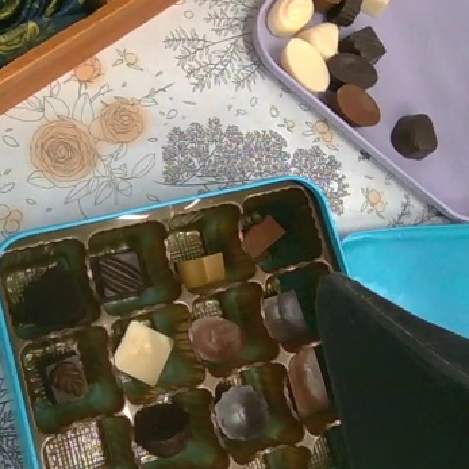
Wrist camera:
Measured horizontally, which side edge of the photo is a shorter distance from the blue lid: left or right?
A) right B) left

A) right

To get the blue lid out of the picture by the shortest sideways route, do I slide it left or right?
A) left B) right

B) right

